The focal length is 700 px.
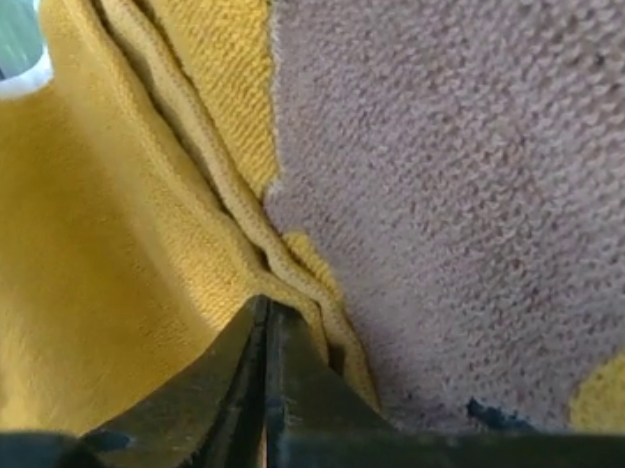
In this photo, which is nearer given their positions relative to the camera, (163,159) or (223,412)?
(223,412)

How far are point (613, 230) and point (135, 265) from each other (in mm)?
125

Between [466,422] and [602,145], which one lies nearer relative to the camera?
[602,145]

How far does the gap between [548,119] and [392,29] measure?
0.023m

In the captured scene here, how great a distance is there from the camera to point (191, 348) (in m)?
0.167

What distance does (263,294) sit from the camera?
5.35 inches

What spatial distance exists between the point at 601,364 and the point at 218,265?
8.6 cm

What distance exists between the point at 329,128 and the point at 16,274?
94mm

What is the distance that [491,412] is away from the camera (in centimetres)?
9.6

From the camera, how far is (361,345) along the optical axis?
12.2cm

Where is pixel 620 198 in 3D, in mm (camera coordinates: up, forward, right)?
(3, 65, 29)

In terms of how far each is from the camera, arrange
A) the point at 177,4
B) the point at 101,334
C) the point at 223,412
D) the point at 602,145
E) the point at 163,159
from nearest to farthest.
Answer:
the point at 602,145
the point at 223,412
the point at 177,4
the point at 163,159
the point at 101,334

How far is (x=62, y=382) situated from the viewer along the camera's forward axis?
154 mm

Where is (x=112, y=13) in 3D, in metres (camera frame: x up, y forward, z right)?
(0.043, 0.133, -0.039)

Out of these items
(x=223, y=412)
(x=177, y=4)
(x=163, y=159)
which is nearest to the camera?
(x=223, y=412)

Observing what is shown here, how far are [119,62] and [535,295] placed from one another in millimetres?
95

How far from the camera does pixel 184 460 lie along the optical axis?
0.065 m

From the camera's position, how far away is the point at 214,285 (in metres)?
0.150

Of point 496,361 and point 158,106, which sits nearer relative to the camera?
point 496,361

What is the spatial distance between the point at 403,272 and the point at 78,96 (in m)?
0.100

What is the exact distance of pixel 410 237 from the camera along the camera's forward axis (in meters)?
0.095

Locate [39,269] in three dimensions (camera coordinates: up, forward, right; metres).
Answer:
(-0.008, 0.160, -0.064)

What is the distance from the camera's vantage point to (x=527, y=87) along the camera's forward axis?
69 mm
